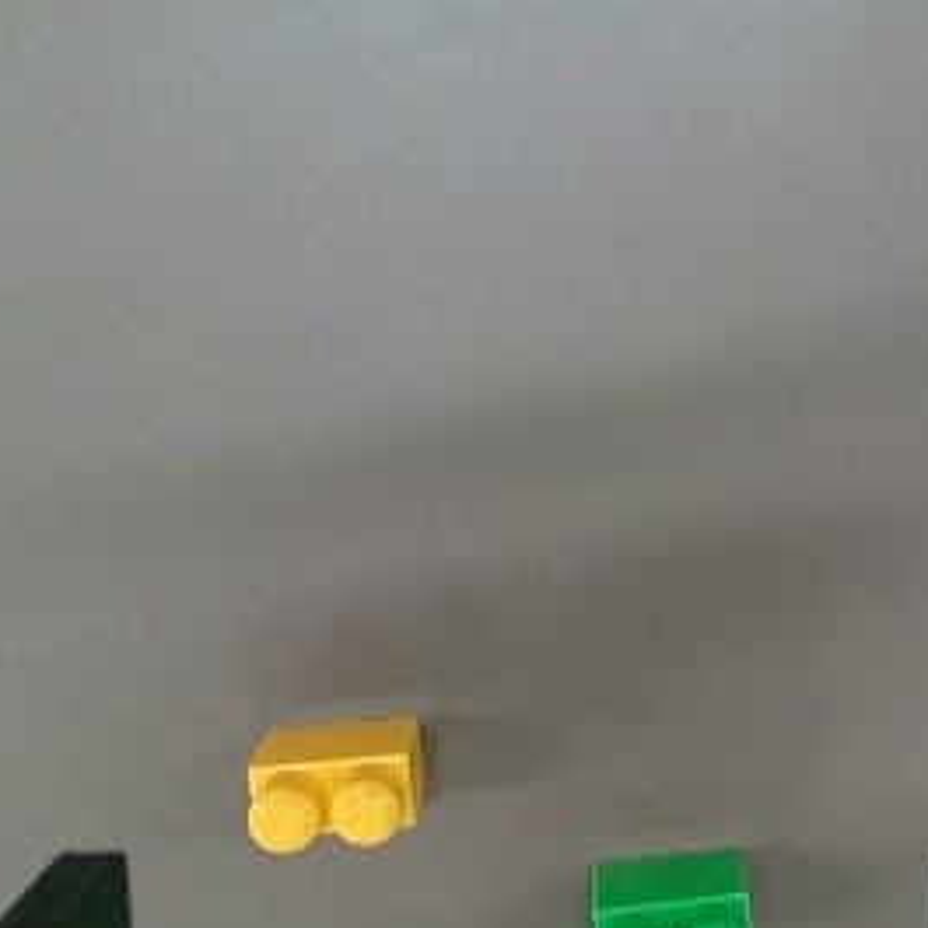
[request] If a scanner swept across the photo starting from its left edge, which would it reach first, the yellow block seen at <327, 779> or the green brick seen at <663, 912>?
[reply] the yellow block
[request] If this photo were flipped horizontally, which side of the yellow block seen at <327, 779> would the green brick seen at <663, 912> appear on, left or right?
[reply] left
